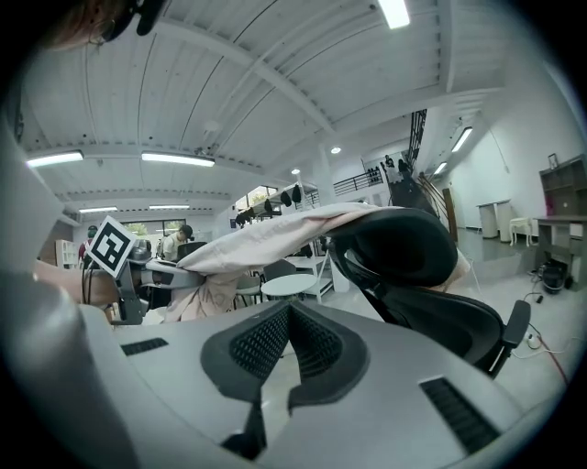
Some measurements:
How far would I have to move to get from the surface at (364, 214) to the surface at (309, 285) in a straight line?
3.1 feet
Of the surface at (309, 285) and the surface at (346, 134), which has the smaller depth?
the surface at (309, 285)
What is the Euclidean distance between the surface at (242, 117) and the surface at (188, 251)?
6.5 feet
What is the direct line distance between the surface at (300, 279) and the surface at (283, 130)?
8.0 feet
